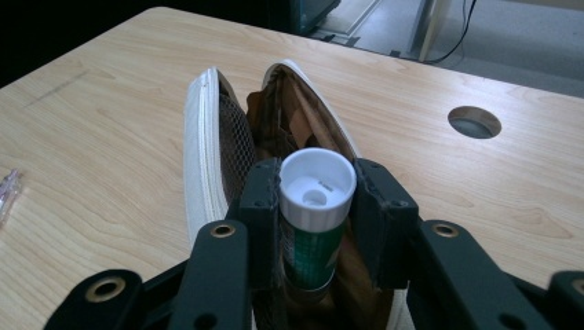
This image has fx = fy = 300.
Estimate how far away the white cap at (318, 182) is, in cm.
10.2
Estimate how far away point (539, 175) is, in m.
0.257
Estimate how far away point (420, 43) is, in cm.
150.6
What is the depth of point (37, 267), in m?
0.231
